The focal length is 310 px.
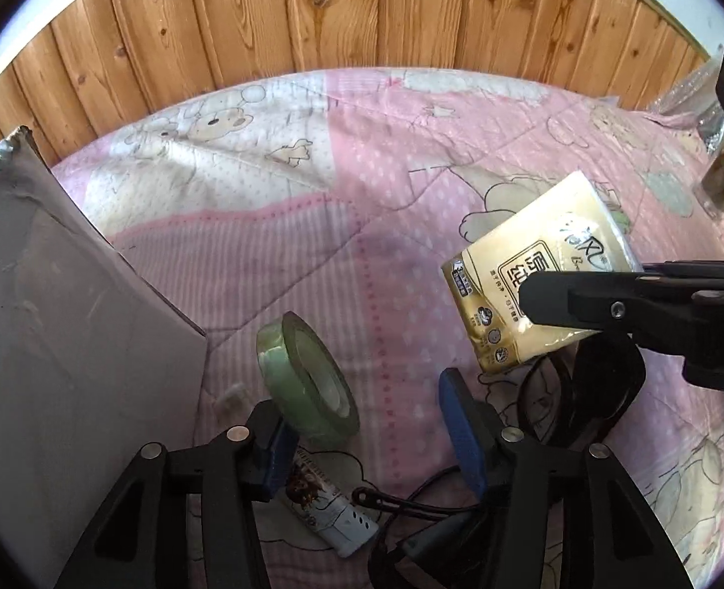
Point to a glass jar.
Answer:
(723, 180)

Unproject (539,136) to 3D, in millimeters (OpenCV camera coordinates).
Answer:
(142, -129, 194)

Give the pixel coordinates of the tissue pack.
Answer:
[516, 269]

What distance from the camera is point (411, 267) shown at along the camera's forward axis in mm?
135

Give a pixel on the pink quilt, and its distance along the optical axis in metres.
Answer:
(377, 215), 0.150 metres

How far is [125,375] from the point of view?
6.9 centimetres

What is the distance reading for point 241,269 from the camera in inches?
5.43

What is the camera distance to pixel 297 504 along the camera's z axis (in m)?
0.087

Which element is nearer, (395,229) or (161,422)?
(161,422)

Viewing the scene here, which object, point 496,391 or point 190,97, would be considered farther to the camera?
point 190,97

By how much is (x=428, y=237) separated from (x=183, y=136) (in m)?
0.230

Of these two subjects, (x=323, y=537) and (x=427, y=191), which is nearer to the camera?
(x=323, y=537)

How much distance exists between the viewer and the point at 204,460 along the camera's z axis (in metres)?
0.065

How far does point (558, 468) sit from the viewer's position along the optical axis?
5.8cm

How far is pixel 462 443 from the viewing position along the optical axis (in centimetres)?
8.1

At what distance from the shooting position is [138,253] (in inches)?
5.90

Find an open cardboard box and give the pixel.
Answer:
(78, 344)

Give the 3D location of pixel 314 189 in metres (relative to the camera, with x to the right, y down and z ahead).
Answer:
(-0.026, -0.058, 0.161)

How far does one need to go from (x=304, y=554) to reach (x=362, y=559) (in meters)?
0.021

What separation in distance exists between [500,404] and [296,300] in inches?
3.73

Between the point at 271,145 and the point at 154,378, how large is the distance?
0.545 feet

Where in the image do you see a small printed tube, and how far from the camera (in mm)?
(329, 511), 85 mm
